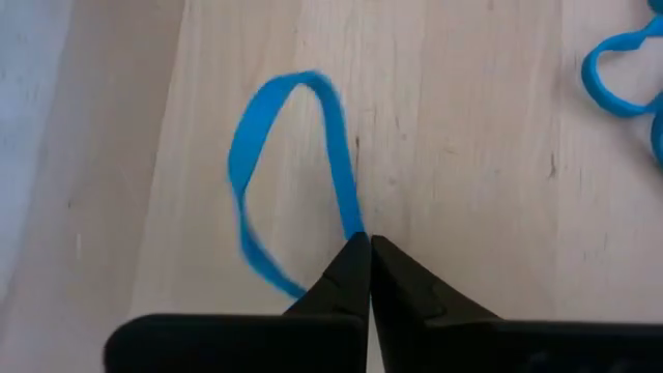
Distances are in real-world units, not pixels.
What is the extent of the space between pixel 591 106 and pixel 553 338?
10.2 centimetres

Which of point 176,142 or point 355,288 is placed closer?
point 355,288

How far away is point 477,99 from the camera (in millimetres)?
109

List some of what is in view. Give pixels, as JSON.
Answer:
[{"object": "single blue band", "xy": [295, 166]}]

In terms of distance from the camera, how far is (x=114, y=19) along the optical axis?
0.398 feet

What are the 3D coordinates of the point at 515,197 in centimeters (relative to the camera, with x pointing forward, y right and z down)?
(10.5, 5.7, 0.2)

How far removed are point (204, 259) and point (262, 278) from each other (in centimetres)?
2.0

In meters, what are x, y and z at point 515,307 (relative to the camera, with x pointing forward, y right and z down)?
(0.101, 0.055, 0.035)

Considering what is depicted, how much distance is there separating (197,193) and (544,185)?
0.112m

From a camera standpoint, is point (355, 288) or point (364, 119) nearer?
point (355, 288)

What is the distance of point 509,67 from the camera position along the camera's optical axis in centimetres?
11.0

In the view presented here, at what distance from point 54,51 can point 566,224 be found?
0.608 feet

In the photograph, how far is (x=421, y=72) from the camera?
0.111 metres

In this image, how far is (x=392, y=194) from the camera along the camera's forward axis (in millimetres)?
107

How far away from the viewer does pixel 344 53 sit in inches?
4.49

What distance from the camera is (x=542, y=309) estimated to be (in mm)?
100

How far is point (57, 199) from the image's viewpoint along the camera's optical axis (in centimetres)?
11.3
